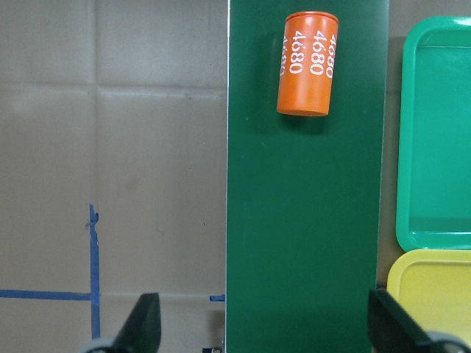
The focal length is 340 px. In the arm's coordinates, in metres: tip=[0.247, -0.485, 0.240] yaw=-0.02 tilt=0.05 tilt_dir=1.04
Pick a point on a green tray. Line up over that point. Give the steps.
Green tray: at (434, 178)
Where the gripper would land: (246, 228)
Offset right in the picture ≈ 0.225 m
Offset up in the picture ≈ 0.040 m
Picture right, in the arm's axes = (cos(yaw), sin(yaw)) = (cos(-0.02), sin(-0.02)) = (1.000, -0.020)
Picture up, in the arm's axes = (-sin(yaw), cos(yaw)) = (0.020, 1.000)
Move = offset right * picture right + offset up * picture up = 0.225 * (1.000, -0.020) + 0.040 * (0.020, 1.000) = (0.226, 0.036) m
Goal = tip + move = (0.247, -0.485) + (0.226, 0.036) = (0.473, -0.449) m
Length of the move = sqrt(0.226^2 + 0.036^2) = 0.229 m
Lined up already (within 0.02 m)? 0.229 >= 0.02, so no
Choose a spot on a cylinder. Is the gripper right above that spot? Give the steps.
Cylinder: at (310, 40)
Where the gripper would land: (246, 228)
Offset right in the picture ≈ 0.053 m
Offset up in the picture ≈ 0.162 m
Picture right, in the arm's axes = (cos(yaw), sin(yaw)) = (cos(-0.02), sin(-0.02)) = (1.000, -0.020)
Picture up, in the arm's axes = (-sin(yaw), cos(yaw)) = (0.020, 1.000)
Move = offset right * picture right + offset up * picture up = 0.053 * (1.000, -0.020) + 0.162 * (0.020, 1.000) = (0.056, 0.161) m
Goal = tip + move = (0.247, -0.485) + (0.056, 0.161) = (0.303, -0.324) m
Length of the move = sqrt(0.056^2 + 0.161^2) = 0.170 m
Lined up (within 0.02 m)? 0.170 >= 0.02, so no
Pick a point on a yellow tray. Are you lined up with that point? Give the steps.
Yellow tray: at (429, 281)
Where the gripper would land: (246, 228)
Offset right in the picture ≈ 0.224 m
Offset up in the picture ≈ -0.085 m
Picture right, in the arm's axes = (cos(yaw), sin(yaw)) = (cos(-0.02), sin(-0.02)) = (1.000, -0.020)
Picture up, in the arm's axes = (-sin(yaw), cos(yaw)) = (0.020, 1.000)
Move = offset right * picture right + offset up * picture up = 0.224 * (1.000, -0.020) + (-0.085) * (0.020, 1.000) = (0.222, -0.089) m
Goal = tip + move = (0.247, -0.485) + (0.222, -0.089) = (0.469, -0.574) m
Length of the move = sqrt(0.222^2 + (-0.089)^2) = 0.239 m
Lined up (within 0.02 m)? 0.239 >= 0.02, so no
